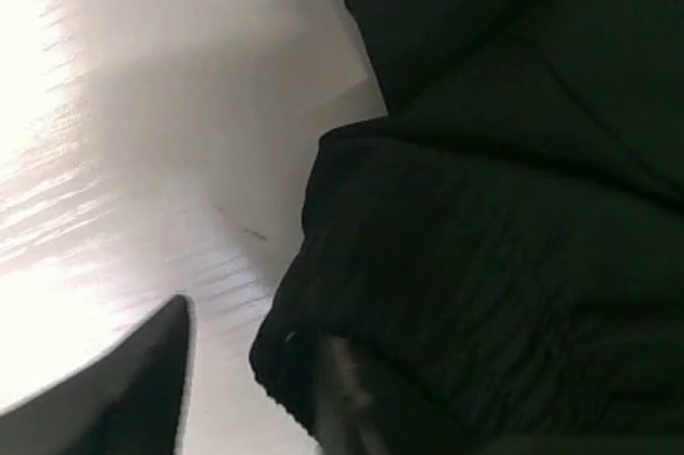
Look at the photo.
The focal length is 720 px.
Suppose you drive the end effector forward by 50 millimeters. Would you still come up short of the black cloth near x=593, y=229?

No.

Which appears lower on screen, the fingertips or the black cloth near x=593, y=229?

The fingertips.

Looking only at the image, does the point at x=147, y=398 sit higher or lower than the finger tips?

Lower.

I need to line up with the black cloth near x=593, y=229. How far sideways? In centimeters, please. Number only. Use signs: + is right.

8

